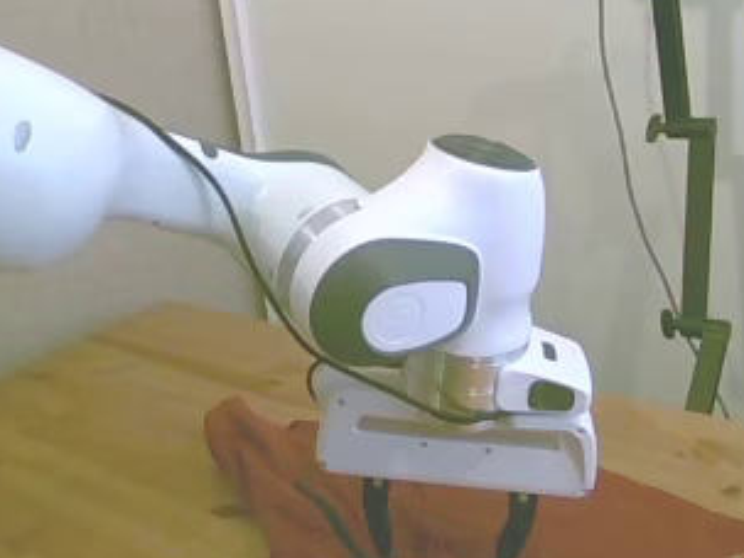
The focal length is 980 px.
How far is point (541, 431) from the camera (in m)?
0.671
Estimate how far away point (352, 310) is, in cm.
55.8
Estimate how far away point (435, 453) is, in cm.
68.8
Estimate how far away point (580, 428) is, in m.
0.654
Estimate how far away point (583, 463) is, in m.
0.671
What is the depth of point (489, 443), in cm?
67.8
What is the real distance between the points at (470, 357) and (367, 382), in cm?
8.8
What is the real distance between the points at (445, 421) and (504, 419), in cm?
4.1
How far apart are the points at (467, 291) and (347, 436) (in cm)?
17.3
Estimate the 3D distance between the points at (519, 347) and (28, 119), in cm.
35.4
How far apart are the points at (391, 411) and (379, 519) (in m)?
0.100
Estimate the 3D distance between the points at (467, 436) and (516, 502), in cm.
6.8
